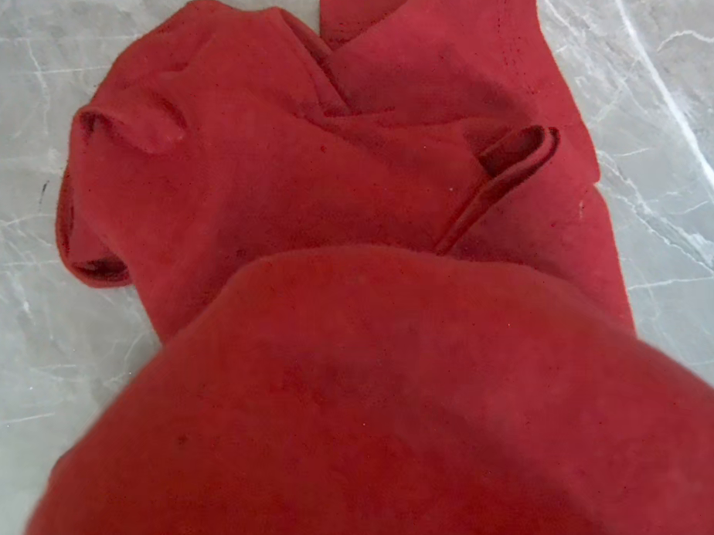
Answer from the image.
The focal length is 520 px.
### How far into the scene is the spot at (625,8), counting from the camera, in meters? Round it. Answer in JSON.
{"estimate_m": 0.25}

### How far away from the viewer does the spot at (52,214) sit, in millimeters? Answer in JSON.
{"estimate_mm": 213}

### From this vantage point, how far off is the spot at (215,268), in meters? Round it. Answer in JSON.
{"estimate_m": 0.17}

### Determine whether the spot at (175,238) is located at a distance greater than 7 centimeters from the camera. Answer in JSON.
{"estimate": true}

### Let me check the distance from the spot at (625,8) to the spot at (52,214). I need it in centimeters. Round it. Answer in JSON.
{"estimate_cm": 28}

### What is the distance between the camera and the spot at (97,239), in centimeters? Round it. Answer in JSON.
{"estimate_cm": 19}

